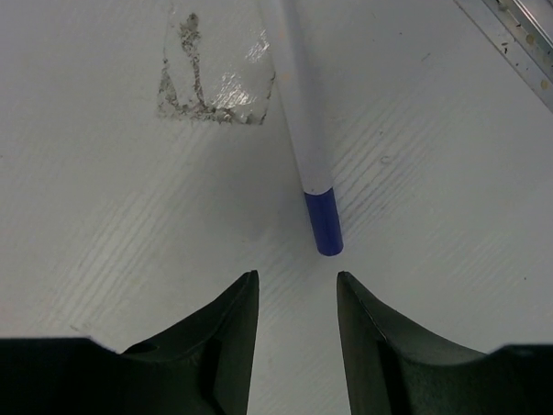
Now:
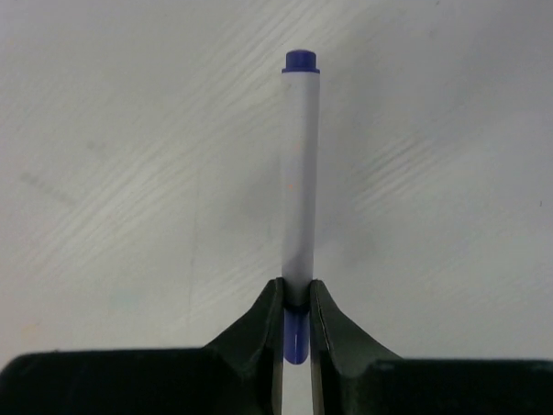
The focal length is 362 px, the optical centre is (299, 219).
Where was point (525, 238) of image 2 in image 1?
[519, 309]
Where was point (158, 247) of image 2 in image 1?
hidden
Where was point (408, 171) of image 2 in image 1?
[396, 277]
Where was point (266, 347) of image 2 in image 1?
on the gripper
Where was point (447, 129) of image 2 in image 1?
[424, 234]
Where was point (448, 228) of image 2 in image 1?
[445, 316]
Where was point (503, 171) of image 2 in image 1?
[483, 257]
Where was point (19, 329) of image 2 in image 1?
out of view
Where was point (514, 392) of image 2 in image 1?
on the gripper
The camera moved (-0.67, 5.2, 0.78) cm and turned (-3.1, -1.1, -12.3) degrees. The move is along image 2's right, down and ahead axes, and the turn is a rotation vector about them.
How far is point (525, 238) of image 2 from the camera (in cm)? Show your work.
In image 1: (519, 309)
Lens distortion: small
With the camera's turn undone = (519, 309) rotated by (3.1, 1.1, 12.3) degrees = (503, 335)
Parallax in y = 335 - 238 = 97 px
Pixels from centre = 335 - 219 = 116 px
Depth = (focal length × move down - pixels from centre × move ahead) / parallax = (362 × 5.2 - 116 × 0.78) / 97 = (1882.4 - 90.48) / 97 = 1791.92 / 97 = 18.5 cm
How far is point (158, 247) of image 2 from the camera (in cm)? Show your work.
In image 1: hidden, so can't triangulate
Depth by eye ≈ 19.1 cm
